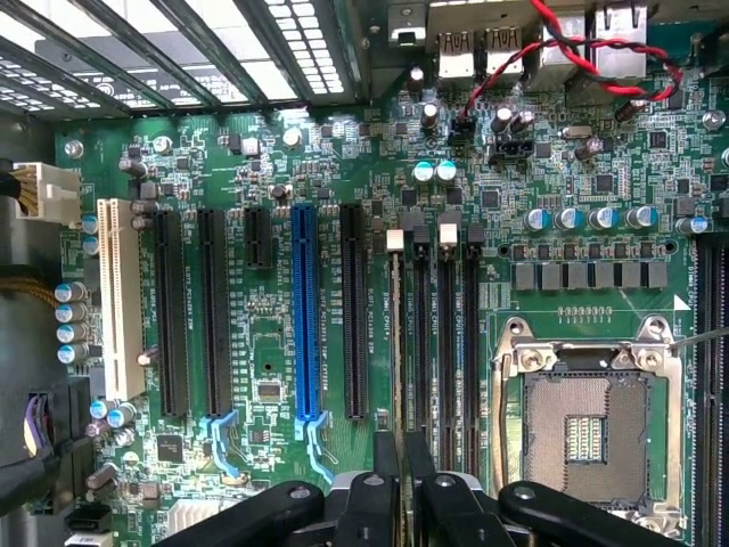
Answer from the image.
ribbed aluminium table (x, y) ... not in the image
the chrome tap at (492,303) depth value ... not in this picture
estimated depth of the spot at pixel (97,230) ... 19.7 cm
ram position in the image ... (395,341)
